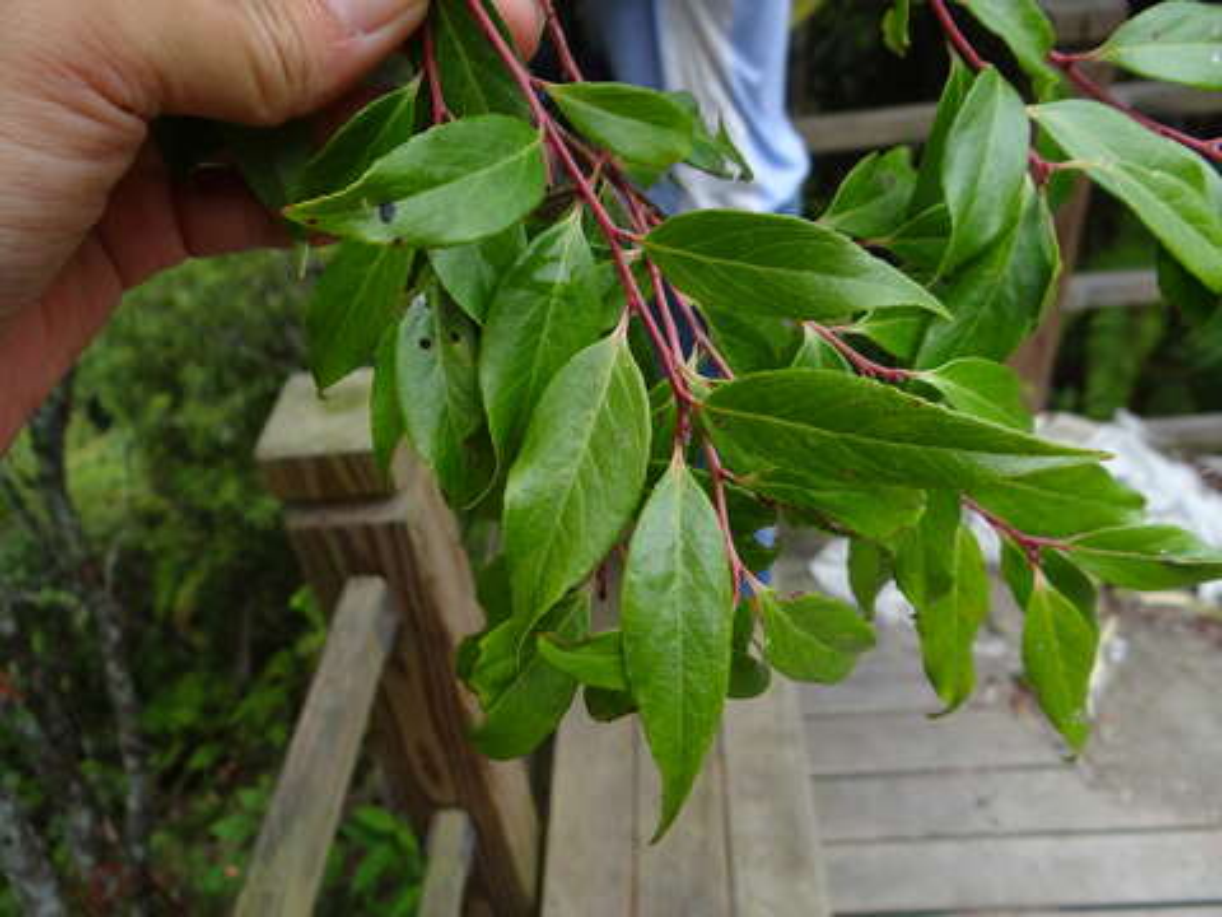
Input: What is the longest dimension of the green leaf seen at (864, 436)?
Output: It's about 2.8 inches long.
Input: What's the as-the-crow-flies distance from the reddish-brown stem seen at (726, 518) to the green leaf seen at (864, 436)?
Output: Straight line: 1.6 inches.
